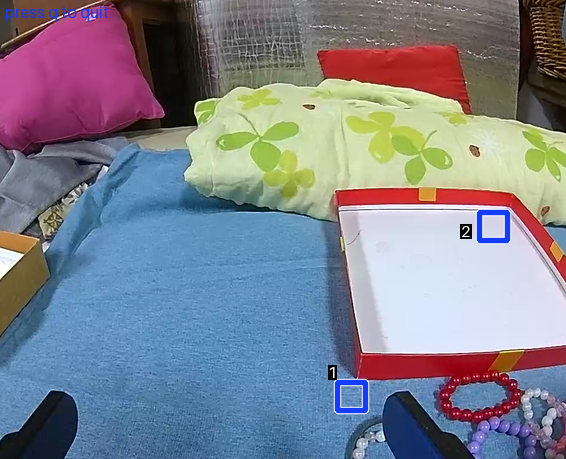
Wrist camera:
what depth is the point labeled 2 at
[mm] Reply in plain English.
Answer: In camera coordinates, the point labeled 2 has a depth of 431 mm.
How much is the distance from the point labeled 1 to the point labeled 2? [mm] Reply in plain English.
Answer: The straight-line distance between the point labeled 1 and the point labeled 2 is 334 mm.
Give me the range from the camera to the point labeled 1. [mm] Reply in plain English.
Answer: The distance between the camera and the point labeled 1 comes out to 233 mm.
